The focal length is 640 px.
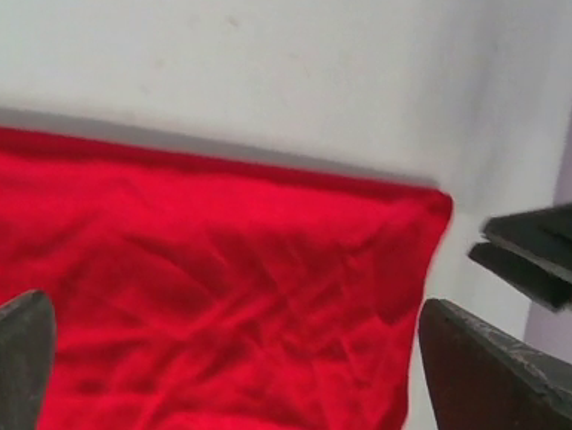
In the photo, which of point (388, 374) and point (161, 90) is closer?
point (161, 90)

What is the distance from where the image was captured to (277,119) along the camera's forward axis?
39.1 centimetres

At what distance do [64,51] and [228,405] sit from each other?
23.2 centimetres

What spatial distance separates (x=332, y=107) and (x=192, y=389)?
203mm

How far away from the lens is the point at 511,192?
699 mm

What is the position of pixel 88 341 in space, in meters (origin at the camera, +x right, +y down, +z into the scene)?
(-0.098, 0.062, 0.306)

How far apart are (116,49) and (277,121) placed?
4.79 inches

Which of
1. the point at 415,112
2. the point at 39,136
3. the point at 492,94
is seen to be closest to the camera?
the point at 39,136

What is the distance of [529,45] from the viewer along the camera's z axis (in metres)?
0.671

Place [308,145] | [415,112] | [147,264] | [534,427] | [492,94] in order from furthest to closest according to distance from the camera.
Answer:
[492,94] > [415,112] > [308,145] > [147,264] > [534,427]

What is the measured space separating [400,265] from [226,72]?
0.811 ft

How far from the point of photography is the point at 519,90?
26.29 inches

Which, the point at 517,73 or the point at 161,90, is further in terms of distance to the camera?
the point at 517,73

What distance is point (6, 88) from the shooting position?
25.8cm

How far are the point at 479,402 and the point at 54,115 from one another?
0.226 metres

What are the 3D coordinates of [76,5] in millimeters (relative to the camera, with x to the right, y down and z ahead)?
(-93, -92, 278)

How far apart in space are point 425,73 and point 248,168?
214 millimetres

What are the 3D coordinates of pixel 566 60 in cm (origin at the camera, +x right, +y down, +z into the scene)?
(31.9, -17.6, 75.8)

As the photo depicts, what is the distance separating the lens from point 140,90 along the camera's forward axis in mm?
310

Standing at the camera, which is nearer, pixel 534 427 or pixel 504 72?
pixel 534 427

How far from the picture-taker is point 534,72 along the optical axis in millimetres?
692

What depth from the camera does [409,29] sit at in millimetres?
489

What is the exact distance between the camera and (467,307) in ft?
2.159
